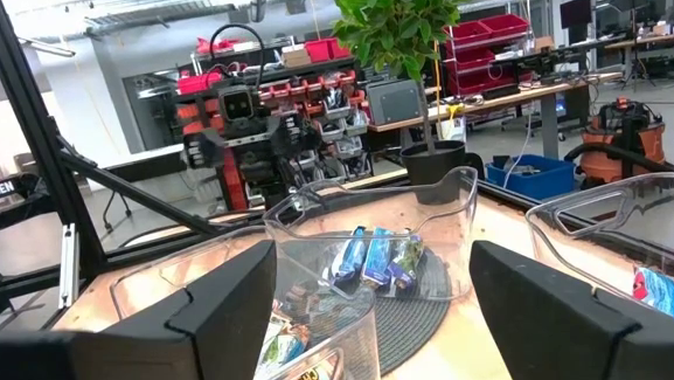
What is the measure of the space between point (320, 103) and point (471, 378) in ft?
7.231

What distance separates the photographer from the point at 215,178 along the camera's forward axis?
2886 mm

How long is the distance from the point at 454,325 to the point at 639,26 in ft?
21.093

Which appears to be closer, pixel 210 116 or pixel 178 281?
pixel 178 281

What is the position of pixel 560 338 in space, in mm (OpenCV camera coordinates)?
(42, 28, 70)

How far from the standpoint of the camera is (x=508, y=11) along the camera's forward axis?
528.2 centimetres

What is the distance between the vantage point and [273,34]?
15.480 feet

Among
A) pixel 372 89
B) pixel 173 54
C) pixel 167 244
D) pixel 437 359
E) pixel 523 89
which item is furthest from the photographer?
pixel 173 54

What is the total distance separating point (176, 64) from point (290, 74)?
329.7cm

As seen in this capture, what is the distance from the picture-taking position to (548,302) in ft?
0.239

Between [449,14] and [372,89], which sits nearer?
[449,14]

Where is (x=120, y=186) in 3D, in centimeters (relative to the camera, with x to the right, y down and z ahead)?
(-40.1, -0.7, 69.5)

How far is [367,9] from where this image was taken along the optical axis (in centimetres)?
57.0

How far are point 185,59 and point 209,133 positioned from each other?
498.1 centimetres

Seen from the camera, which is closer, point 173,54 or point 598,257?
point 598,257

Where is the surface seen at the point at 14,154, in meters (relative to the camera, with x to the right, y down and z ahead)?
(-3.612, -0.393, 4.182)

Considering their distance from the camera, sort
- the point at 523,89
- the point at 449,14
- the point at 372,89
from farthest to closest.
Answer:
the point at 523,89, the point at 372,89, the point at 449,14

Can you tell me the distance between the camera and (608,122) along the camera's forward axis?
2.573 meters

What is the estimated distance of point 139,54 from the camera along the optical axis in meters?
4.822

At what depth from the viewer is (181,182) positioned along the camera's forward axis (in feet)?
16.201

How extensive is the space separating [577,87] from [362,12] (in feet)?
9.175

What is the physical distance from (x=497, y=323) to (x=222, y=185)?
9.246 ft

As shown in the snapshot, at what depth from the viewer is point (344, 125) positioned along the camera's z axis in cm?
237.3
